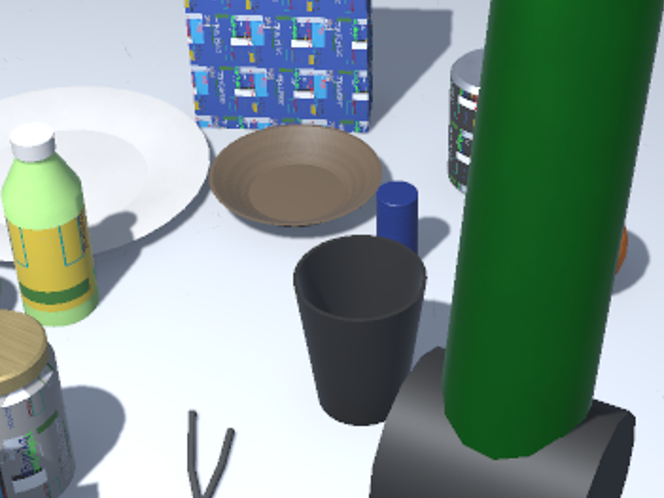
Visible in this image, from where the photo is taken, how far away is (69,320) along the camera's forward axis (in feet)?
3.630

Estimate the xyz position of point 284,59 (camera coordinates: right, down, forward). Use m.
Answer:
(-0.041, -0.164, 1.255)

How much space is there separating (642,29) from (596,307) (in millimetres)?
133

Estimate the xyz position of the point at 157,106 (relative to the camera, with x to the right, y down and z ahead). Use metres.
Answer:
(-0.156, -0.128, 1.311)

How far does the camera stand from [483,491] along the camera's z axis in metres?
0.679

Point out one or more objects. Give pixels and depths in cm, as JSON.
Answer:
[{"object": "plate", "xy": [97, 137], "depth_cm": 129.5}, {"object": "box", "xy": [279, 17], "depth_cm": 122.9}]

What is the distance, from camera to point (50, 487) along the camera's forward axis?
95.9 centimetres

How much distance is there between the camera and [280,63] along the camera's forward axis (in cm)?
125.8

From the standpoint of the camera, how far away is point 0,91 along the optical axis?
1364mm

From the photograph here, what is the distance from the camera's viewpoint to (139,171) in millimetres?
1253

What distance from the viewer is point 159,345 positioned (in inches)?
42.84

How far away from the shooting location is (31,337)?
917 mm
